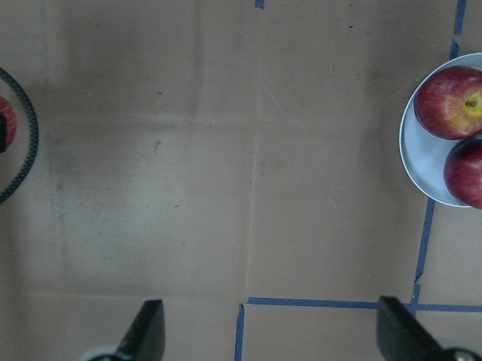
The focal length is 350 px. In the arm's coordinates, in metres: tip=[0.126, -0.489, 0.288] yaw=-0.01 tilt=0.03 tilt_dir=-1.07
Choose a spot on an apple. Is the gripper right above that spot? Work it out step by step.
Apple: at (447, 104)
Going straight down, the gripper lands at: (250, 197)
Error right in the picture ≈ 0.203 m
Error up in the picture ≈ 0.105 m
Picture right, in the arm's axes = (cos(yaw), sin(yaw)) = (cos(-0.01), sin(-0.01)) = (1.000, -0.010)
Picture up, in the arm's axes = (-sin(yaw), cos(yaw)) = (0.010, 1.000)
Move = error right · picture right + error up · picture up = 0.203 · (1.000, -0.010) + 0.105 · (0.010, 1.000) = (0.204, 0.103) m
New position = tip + move = (0.126, -0.489) + (0.204, 0.103) = (0.330, -0.386) m
Length of the move = √(0.204² + 0.103²) = 0.229 m
Lined up (within 0.02 m)? 0.229 ≥ 0.02, so no
